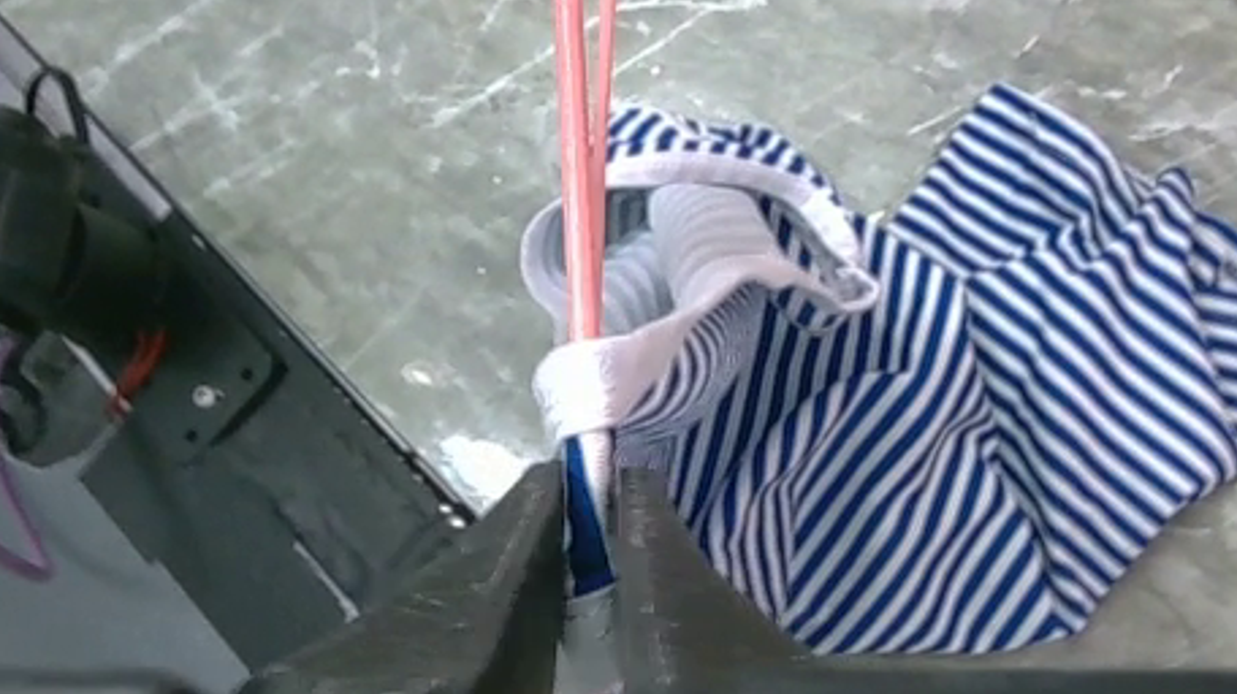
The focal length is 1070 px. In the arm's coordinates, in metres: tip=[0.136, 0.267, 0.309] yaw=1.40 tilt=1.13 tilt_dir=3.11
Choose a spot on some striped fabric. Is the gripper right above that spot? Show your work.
Striped fabric: at (926, 424)
Going straight down, the gripper lands at: (587, 490)
Error right in the image ≈ 0.041 m
Error up in the image ≈ 0.053 m
Image right, in the arm's axes = (cos(yaw), sin(yaw)) = (cos(1.40), sin(1.40)) = (0.170, 0.985)
Image up, in the arm's axes = (-sin(yaw), cos(yaw)) = (-0.985, 0.170)
Move = error right · image right + error up · image up = 0.041 · (0.170, 0.985) + 0.053 · (-0.985, 0.170) = (-0.045, 0.049) m
Target = tip + move = (0.136, 0.267) + (-0.045, 0.049) = (0.091, 0.316) m
Distance to move = √((-0.045)² + 0.049²) = 0.067 m
Lined up (within 0.02 m)? 0.067 ≥ 0.02, so no
